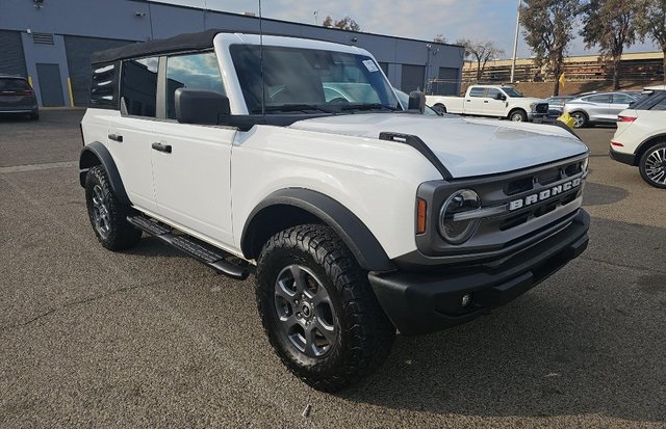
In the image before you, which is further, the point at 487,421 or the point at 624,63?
the point at 624,63

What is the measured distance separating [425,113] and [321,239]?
2.00 metres

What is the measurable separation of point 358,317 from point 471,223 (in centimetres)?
69

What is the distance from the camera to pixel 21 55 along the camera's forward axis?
25359 millimetres

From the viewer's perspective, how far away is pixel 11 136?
13758 millimetres

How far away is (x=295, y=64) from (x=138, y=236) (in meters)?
2.44

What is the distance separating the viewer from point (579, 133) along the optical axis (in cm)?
1791

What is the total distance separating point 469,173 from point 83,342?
2.61m

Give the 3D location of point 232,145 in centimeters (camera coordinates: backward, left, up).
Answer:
(-288, 62, 42)

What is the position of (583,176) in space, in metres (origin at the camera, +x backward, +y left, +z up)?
(-3.02, -1.62, 0.25)

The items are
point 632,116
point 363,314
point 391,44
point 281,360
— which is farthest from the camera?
point 391,44

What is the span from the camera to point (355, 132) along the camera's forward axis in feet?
8.77

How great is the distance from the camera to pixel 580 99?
66.9 feet

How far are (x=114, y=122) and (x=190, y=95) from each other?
2.06 m

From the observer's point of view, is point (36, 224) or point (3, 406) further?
point (36, 224)

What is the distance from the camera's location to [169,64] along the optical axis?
3.63m

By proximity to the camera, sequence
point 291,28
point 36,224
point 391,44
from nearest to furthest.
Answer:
point 36,224 → point 291,28 → point 391,44

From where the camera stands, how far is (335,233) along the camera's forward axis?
2.36 meters

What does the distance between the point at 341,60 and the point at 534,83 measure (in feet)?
169

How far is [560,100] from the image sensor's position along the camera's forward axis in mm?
22438

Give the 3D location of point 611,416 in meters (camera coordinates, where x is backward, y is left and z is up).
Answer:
(-2.38, -1.43, -1.03)

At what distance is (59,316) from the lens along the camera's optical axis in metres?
3.36

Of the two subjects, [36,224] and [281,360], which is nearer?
[281,360]
